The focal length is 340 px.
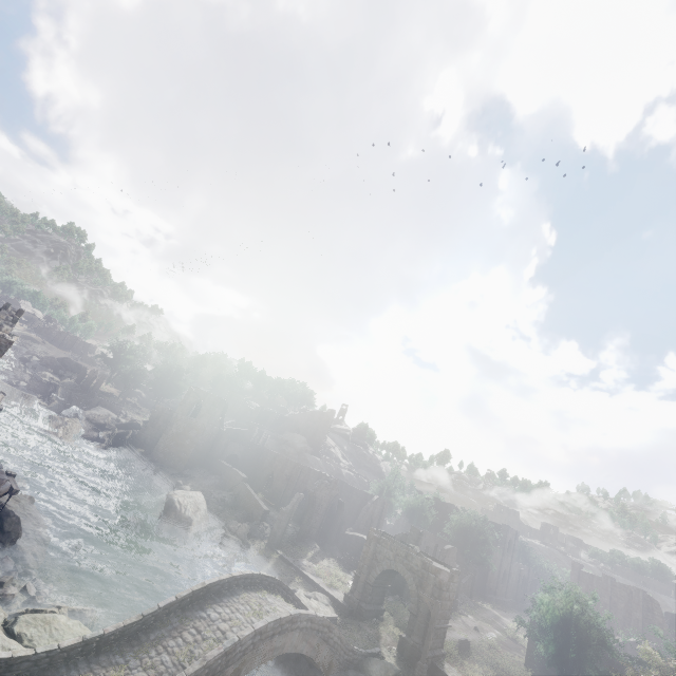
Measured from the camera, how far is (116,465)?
43.3 metres

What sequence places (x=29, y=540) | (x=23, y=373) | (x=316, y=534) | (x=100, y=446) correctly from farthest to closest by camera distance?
(x=23, y=373) → (x=100, y=446) → (x=316, y=534) → (x=29, y=540)

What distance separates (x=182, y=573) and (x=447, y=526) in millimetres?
48510

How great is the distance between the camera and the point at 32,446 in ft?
120

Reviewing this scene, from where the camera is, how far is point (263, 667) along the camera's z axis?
18750mm

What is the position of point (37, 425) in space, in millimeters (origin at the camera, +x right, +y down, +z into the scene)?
(-38563, 11183, 43375)

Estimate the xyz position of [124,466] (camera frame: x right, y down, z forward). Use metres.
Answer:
(-27.65, 16.59, 43.69)

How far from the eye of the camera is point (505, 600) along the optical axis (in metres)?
65.4

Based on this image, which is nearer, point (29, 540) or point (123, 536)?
point (29, 540)

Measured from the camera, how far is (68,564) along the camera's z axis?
2052cm

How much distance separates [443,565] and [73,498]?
108 feet

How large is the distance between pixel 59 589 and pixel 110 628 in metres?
7.23

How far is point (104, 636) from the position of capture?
1349 centimetres

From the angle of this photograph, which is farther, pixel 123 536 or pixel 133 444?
pixel 133 444

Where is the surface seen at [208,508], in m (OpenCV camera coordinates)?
(-15.00, 19.78, 39.19)

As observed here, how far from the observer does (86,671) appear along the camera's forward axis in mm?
12492

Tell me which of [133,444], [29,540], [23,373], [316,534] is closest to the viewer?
[29,540]

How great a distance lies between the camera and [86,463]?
4022 cm

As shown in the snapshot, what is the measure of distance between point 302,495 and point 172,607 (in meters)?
23.2

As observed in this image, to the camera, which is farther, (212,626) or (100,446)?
(100,446)

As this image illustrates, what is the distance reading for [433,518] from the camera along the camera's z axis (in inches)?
2874

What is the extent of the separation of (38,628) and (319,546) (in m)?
32.0

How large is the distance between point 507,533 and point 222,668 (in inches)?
2953
